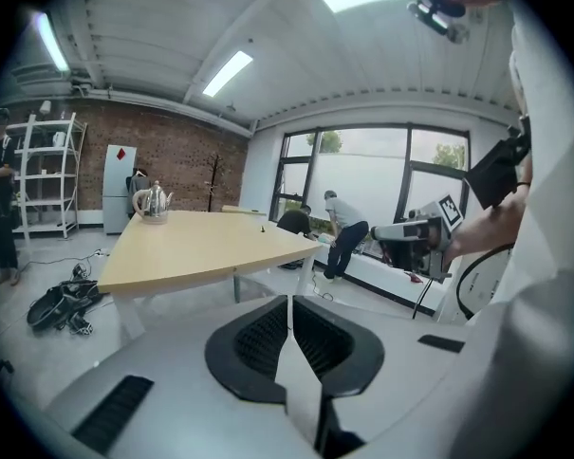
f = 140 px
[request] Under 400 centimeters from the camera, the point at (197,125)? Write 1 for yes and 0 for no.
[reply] 1
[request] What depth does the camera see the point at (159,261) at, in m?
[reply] Approximately 0.349 meters.
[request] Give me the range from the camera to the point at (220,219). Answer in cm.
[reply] It's about 101.1 centimeters away.
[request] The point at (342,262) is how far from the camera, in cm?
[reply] 158.6 centimeters.
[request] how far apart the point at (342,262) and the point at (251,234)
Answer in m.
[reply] It comes to 1.206 meters.
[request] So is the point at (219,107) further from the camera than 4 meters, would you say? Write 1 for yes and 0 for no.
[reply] 0
